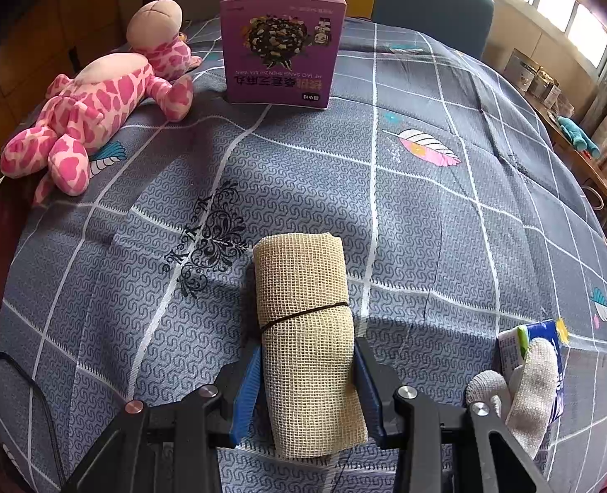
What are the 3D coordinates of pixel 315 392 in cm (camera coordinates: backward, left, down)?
(-9.2, -0.5, 5.9)

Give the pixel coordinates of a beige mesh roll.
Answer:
(305, 317)

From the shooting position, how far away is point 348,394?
9.4cm

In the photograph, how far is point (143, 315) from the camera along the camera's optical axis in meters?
0.109

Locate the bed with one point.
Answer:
(437, 235)

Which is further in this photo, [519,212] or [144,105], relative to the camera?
[144,105]

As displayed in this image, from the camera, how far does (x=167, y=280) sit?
124mm

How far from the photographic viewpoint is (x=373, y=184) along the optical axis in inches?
7.14

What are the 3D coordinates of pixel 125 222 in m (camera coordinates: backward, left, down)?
(-0.137, 0.116, -0.019)

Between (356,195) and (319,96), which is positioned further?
(319,96)

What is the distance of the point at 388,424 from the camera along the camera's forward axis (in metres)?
0.060

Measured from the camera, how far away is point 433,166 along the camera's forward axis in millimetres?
204

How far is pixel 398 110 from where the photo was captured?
25.0 cm

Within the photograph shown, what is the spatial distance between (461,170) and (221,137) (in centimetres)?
21.8

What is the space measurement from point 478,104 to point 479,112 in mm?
21

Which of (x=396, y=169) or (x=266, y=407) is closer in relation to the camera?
(x=266, y=407)

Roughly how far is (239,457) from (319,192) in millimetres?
163

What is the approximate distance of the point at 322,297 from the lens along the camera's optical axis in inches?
4.28

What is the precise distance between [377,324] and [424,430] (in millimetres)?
74
